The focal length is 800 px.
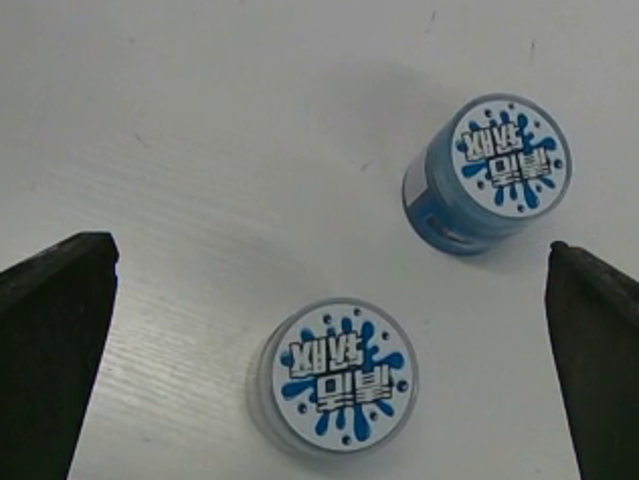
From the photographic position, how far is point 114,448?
368 millimetres

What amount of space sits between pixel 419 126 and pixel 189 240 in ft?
0.459

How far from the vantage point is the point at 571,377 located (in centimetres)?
13.1

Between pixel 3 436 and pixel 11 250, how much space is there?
0.289 meters

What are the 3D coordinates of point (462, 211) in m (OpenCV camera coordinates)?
(0.066, -0.013, 0.365)

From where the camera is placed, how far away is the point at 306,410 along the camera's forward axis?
31.9cm

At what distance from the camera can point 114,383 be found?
374mm

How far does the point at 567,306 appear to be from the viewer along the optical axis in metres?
0.133

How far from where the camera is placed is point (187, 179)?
0.403m

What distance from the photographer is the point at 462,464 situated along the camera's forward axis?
394mm

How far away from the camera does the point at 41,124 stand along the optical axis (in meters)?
0.397

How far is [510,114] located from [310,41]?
12.7 centimetres

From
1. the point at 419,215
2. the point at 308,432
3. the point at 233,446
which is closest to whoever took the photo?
the point at 308,432

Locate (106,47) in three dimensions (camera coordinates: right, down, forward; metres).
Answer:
(-0.111, -0.101, 0.412)

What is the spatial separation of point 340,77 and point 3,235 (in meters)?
0.190

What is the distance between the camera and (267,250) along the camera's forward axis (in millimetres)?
402

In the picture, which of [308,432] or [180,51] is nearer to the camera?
[308,432]

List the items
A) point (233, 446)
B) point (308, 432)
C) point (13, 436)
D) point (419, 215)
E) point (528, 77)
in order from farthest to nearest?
point (528, 77) → point (419, 215) → point (233, 446) → point (308, 432) → point (13, 436)

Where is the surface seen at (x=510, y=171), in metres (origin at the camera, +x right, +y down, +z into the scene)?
(0.088, -0.032, 0.361)

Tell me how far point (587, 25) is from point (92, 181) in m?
0.306

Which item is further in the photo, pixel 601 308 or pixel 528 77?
pixel 528 77

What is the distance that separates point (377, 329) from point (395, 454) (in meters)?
0.089

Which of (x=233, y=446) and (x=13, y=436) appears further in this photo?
(x=233, y=446)
